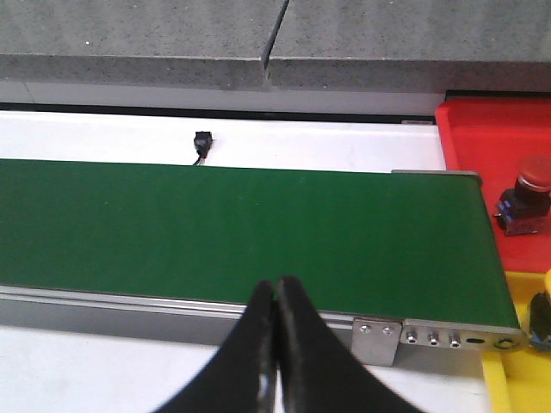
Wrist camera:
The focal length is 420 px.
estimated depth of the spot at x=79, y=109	63.5 cm
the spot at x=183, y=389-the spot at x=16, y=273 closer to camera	the spot at x=183, y=389
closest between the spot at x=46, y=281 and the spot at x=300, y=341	the spot at x=300, y=341
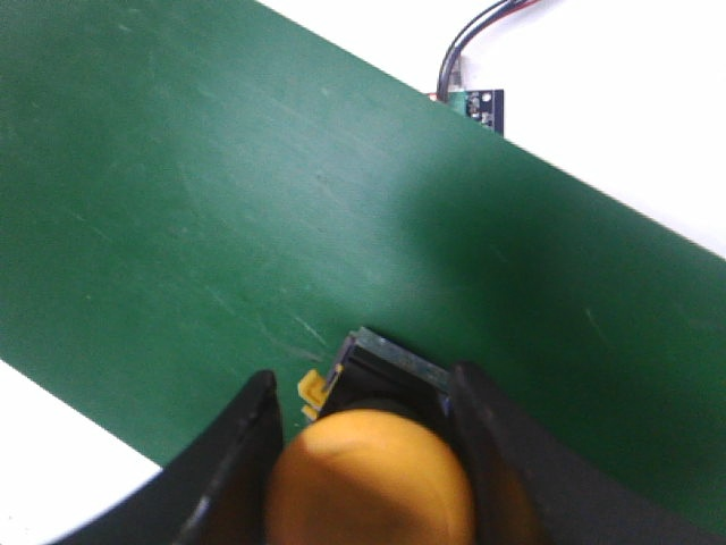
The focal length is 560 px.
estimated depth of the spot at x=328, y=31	23.3 cm
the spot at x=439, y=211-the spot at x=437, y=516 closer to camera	the spot at x=437, y=516
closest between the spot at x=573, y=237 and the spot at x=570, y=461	the spot at x=570, y=461
